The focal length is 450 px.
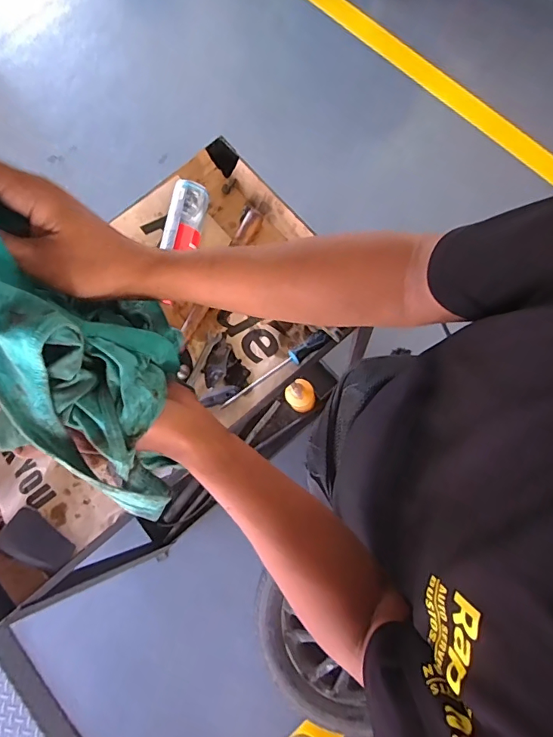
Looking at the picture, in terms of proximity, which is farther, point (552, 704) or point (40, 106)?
point (40, 106)

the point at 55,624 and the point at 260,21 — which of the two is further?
the point at 260,21

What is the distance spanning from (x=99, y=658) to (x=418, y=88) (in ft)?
7.946

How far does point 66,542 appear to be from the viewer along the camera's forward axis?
0.730 meters

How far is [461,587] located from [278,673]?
1195 millimetres

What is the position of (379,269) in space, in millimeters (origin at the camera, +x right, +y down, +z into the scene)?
(93, -89, 400)

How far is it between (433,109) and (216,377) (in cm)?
167.1

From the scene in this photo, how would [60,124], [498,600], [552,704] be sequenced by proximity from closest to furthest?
[552,704] → [498,600] → [60,124]

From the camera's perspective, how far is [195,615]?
4.943 ft

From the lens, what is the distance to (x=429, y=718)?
0.831 feet

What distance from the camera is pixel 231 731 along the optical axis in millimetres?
1430

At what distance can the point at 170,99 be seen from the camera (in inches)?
78.17

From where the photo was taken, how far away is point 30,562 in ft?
2.350

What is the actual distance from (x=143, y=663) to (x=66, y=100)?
2.139m

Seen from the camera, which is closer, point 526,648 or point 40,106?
point 526,648

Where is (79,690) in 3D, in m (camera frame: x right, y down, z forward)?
(-0.621, 1.017, 1.405)

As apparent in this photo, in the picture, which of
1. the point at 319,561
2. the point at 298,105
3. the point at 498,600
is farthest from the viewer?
the point at 298,105

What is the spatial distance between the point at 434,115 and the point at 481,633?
2046 millimetres

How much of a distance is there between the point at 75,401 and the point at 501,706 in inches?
11.95

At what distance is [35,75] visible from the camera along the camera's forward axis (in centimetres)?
189.7

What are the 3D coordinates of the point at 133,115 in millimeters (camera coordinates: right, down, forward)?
(-621, -1097, 1932)

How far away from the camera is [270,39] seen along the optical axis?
1.906m

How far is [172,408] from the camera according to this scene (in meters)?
0.357
